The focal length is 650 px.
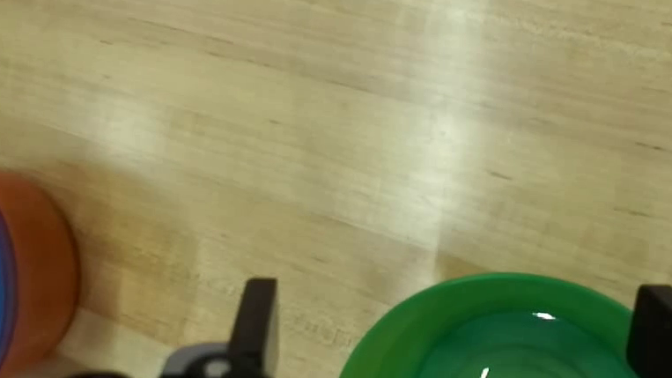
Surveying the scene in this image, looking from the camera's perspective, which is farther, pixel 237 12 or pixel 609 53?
pixel 237 12

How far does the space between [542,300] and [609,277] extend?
3.1cm

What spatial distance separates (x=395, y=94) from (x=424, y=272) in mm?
71

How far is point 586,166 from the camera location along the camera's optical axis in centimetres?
23.0

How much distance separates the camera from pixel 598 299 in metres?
0.185

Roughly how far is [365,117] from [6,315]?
162 millimetres

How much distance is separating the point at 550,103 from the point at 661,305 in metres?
0.109

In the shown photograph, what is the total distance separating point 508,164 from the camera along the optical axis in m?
0.240

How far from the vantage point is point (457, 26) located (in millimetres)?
248

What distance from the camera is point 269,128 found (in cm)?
27.5

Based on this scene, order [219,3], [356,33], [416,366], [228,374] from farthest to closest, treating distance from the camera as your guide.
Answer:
1. [219,3]
2. [356,33]
3. [416,366]
4. [228,374]

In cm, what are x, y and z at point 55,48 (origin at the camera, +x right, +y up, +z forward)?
(-13.4, 6.7, 31.6)

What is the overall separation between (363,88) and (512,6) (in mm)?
63

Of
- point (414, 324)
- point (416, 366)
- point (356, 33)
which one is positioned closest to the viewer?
point (414, 324)

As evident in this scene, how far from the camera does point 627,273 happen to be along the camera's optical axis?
0.735 ft

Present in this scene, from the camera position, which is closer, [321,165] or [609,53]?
[609,53]

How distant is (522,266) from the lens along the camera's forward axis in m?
0.236

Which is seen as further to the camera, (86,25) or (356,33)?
(86,25)

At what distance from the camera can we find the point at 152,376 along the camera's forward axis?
0.957ft

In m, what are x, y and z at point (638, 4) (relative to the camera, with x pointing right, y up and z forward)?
(0.104, 0.063, 0.226)

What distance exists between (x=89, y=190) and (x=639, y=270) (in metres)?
0.239

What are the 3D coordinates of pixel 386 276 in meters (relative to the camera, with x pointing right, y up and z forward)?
(0.020, -0.035, 0.255)

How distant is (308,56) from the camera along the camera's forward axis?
269 millimetres
